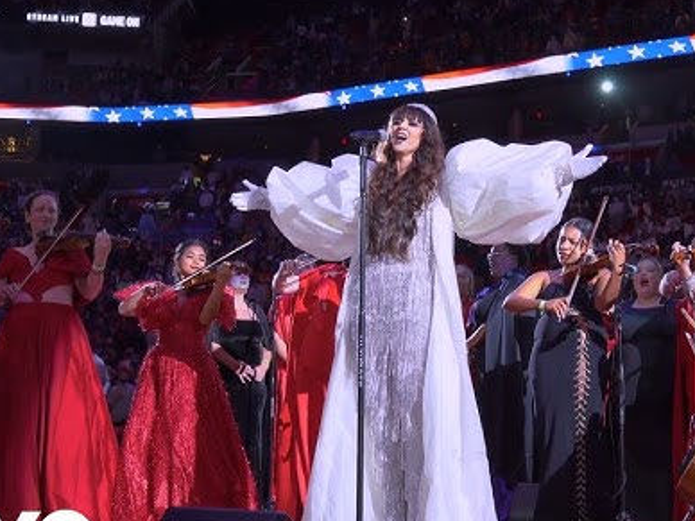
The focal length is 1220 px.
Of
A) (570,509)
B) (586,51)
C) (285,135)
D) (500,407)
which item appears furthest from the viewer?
(285,135)

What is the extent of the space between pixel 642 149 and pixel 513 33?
158 inches

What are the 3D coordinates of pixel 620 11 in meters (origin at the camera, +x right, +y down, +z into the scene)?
(5.22, -4.77, 22.99)

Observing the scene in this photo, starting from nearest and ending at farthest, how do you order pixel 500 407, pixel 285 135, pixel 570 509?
1. pixel 570 509
2. pixel 500 407
3. pixel 285 135

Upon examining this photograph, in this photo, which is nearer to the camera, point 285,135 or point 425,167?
point 425,167

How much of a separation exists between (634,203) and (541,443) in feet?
47.3

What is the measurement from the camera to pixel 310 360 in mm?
6045

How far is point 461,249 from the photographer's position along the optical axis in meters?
18.4

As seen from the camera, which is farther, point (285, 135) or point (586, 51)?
point (285, 135)

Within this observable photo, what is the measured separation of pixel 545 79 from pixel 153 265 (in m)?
8.67

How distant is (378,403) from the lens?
5.07 m

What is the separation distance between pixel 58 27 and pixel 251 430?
26.9 m

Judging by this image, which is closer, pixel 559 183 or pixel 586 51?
pixel 559 183

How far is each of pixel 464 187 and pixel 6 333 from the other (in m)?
2.55

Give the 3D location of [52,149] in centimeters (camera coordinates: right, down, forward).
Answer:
(-759, -287, 3229)

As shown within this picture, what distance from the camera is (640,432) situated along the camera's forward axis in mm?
6283

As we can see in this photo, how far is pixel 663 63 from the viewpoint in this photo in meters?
22.9

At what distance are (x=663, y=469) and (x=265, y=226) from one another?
63.1ft

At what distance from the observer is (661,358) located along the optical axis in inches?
246

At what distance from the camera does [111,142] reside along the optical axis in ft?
105

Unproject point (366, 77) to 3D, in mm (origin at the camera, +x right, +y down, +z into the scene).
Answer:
(415, -3994, 26702)

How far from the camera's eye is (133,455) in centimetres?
664

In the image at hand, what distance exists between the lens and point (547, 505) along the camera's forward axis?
19.1ft
